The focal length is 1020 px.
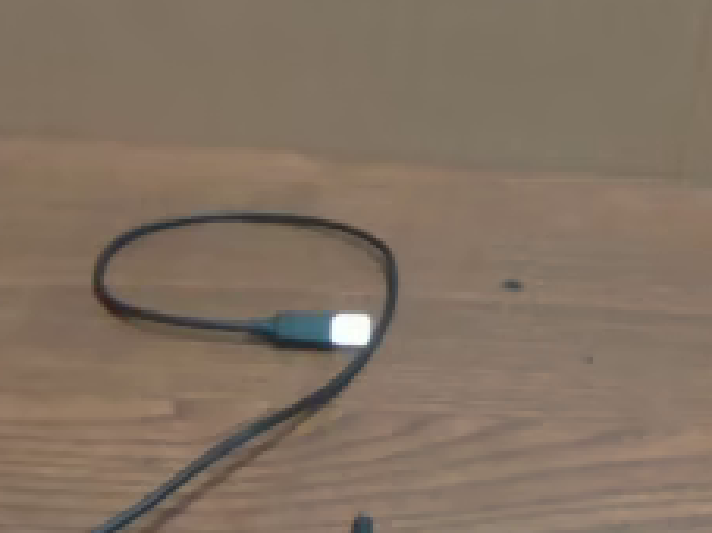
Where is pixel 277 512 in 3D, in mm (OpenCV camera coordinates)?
(-26, 84, 352)

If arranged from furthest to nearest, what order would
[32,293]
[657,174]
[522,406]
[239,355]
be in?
1. [657,174]
2. [32,293]
3. [239,355]
4. [522,406]

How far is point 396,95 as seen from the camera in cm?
60.9

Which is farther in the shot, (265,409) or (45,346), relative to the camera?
(45,346)

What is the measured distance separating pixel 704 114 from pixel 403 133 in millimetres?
182

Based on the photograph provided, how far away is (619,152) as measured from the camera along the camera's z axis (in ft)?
2.01

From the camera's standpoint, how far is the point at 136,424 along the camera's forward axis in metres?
0.39

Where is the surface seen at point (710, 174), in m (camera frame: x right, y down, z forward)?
(0.220, -0.058, 0.613)

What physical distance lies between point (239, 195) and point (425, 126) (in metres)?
0.12

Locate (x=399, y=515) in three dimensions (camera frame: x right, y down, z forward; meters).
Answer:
(0.016, 0.086, 0.350)

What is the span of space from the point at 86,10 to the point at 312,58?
0.13m

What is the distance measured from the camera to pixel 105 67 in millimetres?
617

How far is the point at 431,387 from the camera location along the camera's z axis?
0.42m

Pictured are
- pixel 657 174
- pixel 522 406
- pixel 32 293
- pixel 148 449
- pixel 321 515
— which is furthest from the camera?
pixel 657 174

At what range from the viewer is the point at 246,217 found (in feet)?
1.79

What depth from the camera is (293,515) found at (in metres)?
0.35

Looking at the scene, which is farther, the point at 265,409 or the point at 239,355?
the point at 239,355

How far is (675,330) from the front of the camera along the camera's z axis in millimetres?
459

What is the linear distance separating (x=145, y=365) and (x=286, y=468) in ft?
0.29

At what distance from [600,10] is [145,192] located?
27.3cm

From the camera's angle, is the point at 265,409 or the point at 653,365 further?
the point at 653,365

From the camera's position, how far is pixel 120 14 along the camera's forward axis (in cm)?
60.3

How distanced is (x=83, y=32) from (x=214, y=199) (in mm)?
132
